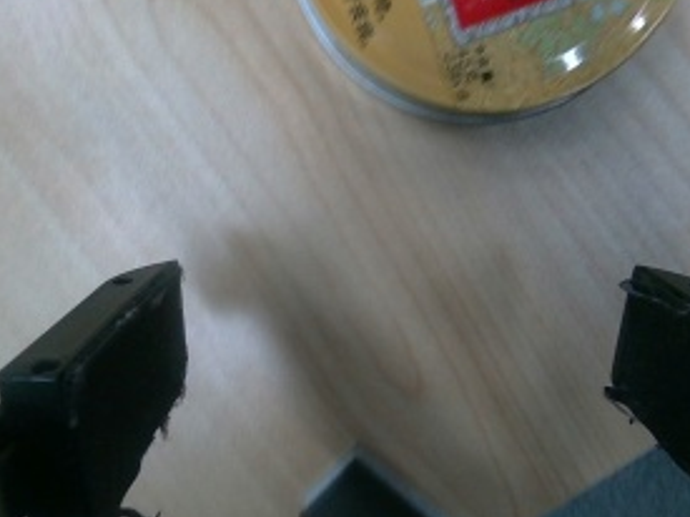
What's the distance from my viewpoint to the spot at pixel column 560, row 362 in centimeters? Roughly is fine. Leave out the unit.
13
Estimate how far from the lens the spot at pixel column 578, row 149 is. [centimeters] Roughly is fine. Leave out the unit.
12
how far is the round gold tin at pixel column 480, row 31 from the spot at pixel column 631, row 475 in real life
[centimeters] Roughly is fine. Leave out the unit.
11
